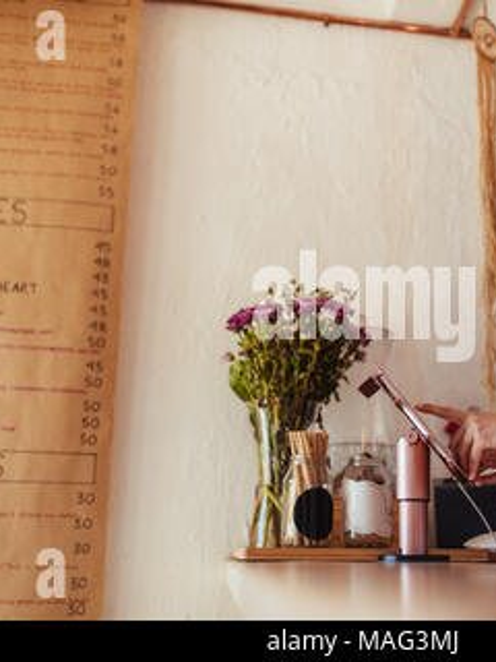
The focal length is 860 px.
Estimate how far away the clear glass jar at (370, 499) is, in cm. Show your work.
Edges: (364, 451), (370, 547)
True size ≈ 18.5 cm
Apparent size = √((370 - 364)² + (547 - 451)²) = 96 px
Depth = focal length × true size / apparent size = 860 × 18.5 / 96 = 165.7 cm
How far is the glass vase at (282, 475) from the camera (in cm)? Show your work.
Edges: (274, 404), (271, 548)
True size ≈ 28.4 cm
Apparent size = √((274 - 271)² + (548 - 404)²) = 144 px
Depth = focal length × true size / apparent size = 860 × 28.4 / 144 = 169.6 cm
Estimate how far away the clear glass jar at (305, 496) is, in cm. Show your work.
Edges: (300, 455), (300, 546)
True size ≈ 17.0 cm
Apparent size = 546 - 455 = 91 px
Depth = focal length × true size / apparent size = 860 × 17.0 / 91 = 160.7 cm
